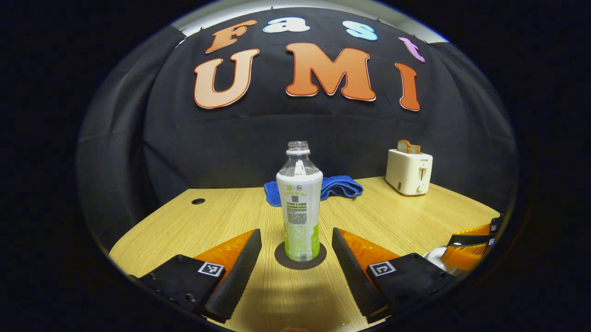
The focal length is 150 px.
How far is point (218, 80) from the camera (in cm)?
45.1
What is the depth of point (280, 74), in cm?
44.6
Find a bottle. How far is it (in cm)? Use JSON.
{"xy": [299, 203], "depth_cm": 16.6}
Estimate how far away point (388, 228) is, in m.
0.269
